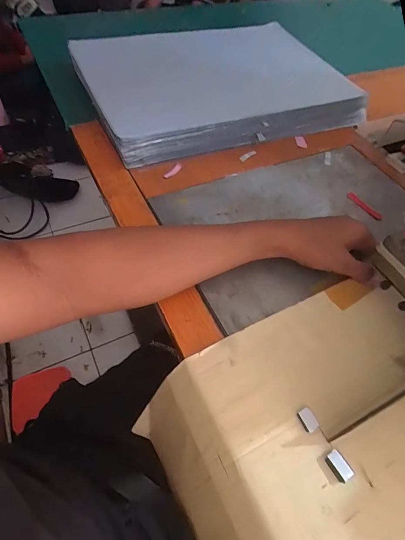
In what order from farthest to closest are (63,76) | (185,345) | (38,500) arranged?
(63,76) > (185,345) > (38,500)

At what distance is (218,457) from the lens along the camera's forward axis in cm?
30.8

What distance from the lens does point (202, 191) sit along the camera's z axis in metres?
0.504

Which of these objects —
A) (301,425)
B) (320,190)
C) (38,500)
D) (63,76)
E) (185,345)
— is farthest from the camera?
(63,76)

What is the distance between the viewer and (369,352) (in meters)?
0.365

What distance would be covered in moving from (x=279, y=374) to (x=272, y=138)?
0.427 metres

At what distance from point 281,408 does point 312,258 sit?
0.172m

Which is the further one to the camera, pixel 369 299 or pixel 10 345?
pixel 10 345

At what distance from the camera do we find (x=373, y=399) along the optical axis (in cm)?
33.1

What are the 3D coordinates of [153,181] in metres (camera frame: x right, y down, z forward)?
(-0.076, -0.136, 0.514)

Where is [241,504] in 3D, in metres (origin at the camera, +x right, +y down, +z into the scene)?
(0.033, 0.201, 0.285)

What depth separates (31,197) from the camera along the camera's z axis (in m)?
1.609

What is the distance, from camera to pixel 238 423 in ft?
1.027

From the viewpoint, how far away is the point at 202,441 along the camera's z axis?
32.1 centimetres

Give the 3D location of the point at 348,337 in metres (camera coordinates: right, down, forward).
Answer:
(0.164, 0.075, 0.375)

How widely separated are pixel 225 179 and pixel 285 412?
34.6 cm

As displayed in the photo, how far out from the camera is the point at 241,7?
973 mm

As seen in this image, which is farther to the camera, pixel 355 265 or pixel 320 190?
pixel 320 190

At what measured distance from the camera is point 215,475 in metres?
0.306

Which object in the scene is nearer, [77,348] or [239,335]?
[239,335]

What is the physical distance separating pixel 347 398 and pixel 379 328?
10.2 cm

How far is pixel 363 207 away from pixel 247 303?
0.878 feet

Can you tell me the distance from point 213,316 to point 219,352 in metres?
0.045
